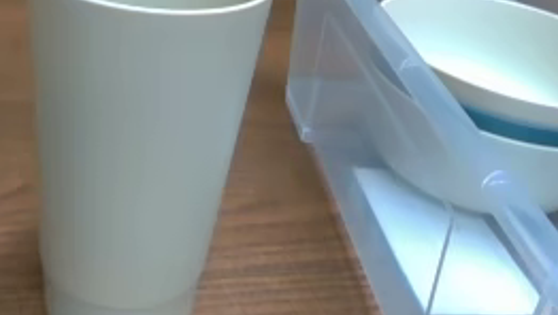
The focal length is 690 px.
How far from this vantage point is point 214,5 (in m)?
0.277

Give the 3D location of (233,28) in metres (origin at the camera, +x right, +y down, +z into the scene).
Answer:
(-0.015, -0.041, 0.219)

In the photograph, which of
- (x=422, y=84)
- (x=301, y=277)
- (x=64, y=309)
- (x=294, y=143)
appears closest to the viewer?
(x=422, y=84)

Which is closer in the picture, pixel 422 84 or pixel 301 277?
pixel 422 84

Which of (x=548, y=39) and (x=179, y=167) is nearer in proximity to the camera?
(x=179, y=167)

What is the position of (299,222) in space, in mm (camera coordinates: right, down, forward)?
(11, 36, 405)

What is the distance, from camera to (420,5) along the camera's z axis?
0.482 meters

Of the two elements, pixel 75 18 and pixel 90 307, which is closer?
pixel 75 18

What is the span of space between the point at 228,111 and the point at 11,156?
21.4 cm

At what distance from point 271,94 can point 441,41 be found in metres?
0.129

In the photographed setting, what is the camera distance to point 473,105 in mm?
373

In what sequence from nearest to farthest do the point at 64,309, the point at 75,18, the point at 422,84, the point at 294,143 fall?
the point at 75,18, the point at 422,84, the point at 64,309, the point at 294,143

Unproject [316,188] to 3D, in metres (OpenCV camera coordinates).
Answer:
(0.022, 0.018, 0.436)

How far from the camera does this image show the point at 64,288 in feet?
0.944

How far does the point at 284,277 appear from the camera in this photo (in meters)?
0.366

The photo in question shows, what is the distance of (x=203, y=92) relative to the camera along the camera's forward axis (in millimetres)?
229

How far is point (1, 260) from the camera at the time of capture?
33.5cm

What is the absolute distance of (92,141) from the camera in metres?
0.235

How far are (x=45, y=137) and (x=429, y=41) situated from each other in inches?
12.45

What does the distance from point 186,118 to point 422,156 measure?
107 mm

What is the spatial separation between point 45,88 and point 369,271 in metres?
0.206

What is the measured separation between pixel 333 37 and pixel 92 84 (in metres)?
0.209

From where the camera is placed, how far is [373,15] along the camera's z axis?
32.6cm
